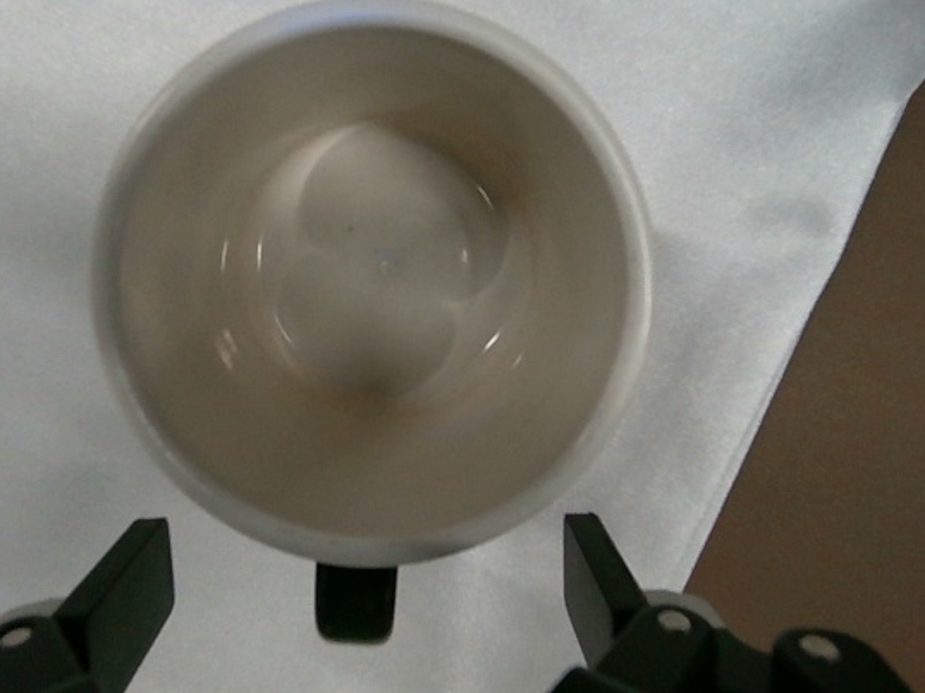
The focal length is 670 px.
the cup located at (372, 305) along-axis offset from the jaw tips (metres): 0.037
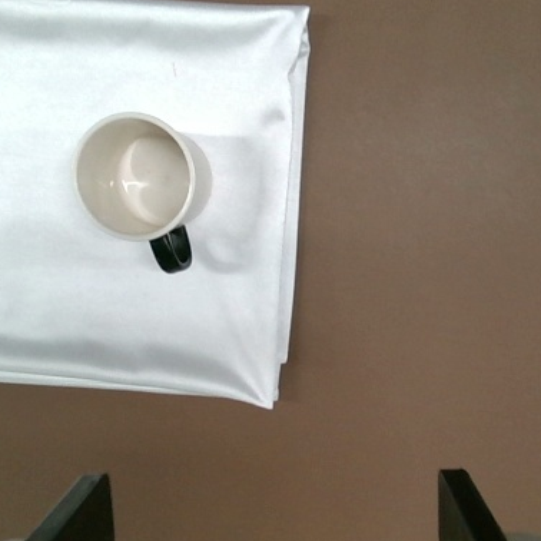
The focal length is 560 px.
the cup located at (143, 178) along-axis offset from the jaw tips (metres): 0.349
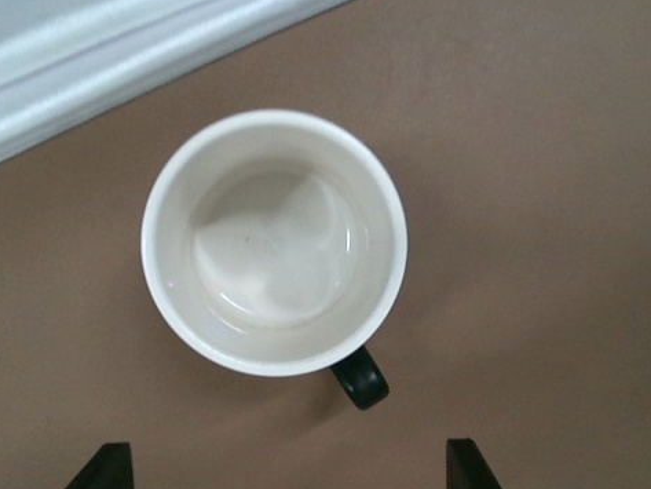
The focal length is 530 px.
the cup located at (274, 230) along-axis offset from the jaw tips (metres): 0.106
